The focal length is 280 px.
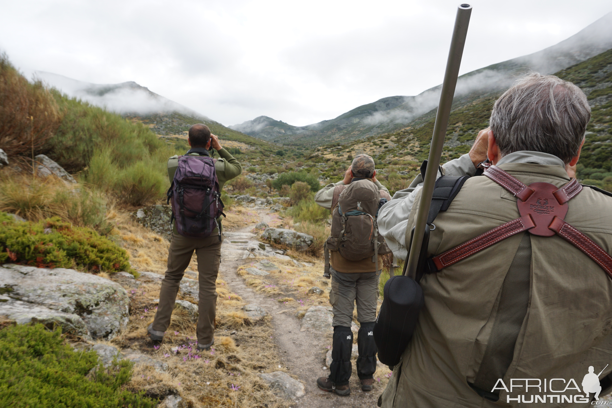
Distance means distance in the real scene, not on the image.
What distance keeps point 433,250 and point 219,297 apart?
4406mm

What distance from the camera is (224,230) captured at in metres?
9.95

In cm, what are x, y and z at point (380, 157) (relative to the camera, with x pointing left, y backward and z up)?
(-973, -3684, 611)

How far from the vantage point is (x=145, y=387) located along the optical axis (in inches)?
79.0

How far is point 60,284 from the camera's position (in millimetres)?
2889

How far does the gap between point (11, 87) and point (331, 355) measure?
720 cm

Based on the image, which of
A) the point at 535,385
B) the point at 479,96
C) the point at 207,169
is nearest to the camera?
the point at 535,385

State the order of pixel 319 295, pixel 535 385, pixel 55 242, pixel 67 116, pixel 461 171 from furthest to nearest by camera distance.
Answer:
pixel 67 116 → pixel 319 295 → pixel 55 242 → pixel 461 171 → pixel 535 385

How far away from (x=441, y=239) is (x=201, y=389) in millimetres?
2541

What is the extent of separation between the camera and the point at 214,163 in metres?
3.05

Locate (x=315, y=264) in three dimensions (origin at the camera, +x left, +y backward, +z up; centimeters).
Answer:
(-27, -831, -178)

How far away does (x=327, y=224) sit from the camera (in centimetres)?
1109

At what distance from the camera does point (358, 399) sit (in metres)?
2.84

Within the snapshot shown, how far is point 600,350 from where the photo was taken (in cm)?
91

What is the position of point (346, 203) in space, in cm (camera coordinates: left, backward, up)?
(-40, -280, 1)

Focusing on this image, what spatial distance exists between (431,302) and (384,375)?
269cm

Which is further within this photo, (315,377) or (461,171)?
(315,377)

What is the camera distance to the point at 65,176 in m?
5.95

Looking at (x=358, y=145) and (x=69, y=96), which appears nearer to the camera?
(x=69, y=96)

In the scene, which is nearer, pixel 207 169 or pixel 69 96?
pixel 207 169

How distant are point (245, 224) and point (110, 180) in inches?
219

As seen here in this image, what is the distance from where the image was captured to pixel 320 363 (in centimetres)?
346

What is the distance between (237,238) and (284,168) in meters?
22.6
